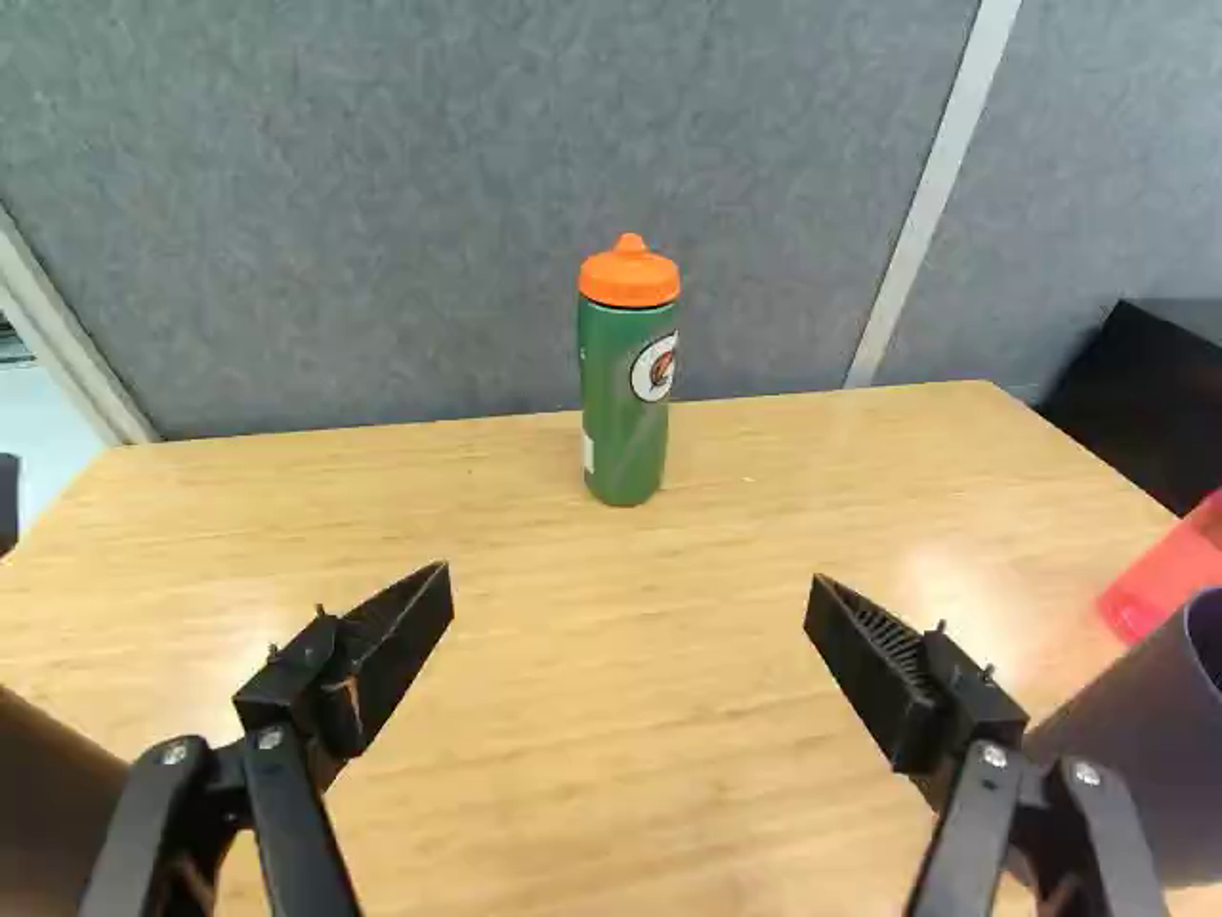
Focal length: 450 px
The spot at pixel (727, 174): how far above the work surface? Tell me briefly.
It's 9.2 inches up.
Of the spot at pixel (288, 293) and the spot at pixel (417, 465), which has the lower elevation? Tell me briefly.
The spot at pixel (417, 465) is lower.
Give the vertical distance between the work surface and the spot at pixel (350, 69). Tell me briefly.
Its height is 12.0 inches.
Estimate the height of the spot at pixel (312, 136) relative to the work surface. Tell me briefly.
Its height is 10.4 inches.
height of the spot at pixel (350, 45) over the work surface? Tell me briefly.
It's 12.6 inches up.
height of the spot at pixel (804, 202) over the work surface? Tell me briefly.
Its height is 8.3 inches.
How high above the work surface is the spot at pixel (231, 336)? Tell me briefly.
Its height is 4.0 inches.
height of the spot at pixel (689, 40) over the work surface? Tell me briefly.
It's 12.9 inches up.
